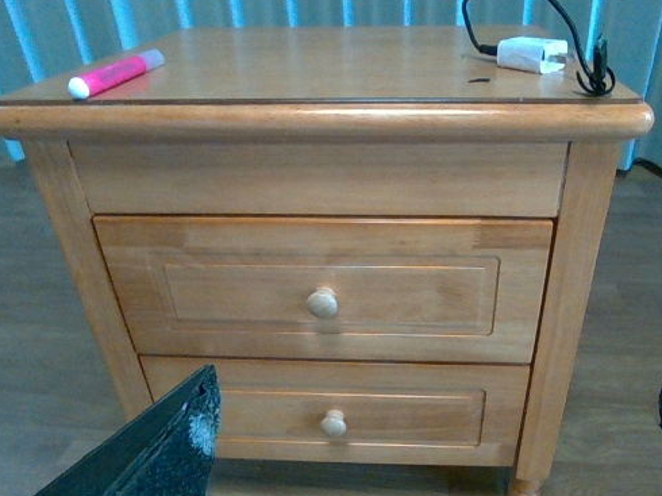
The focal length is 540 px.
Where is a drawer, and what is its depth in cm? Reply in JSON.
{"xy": [420, 291], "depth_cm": 45.5}
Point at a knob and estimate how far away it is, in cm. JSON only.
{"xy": [322, 304], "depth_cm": 45.0}
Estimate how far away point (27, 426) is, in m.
0.768
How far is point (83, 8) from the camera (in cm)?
137.1
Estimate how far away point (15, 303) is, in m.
1.023
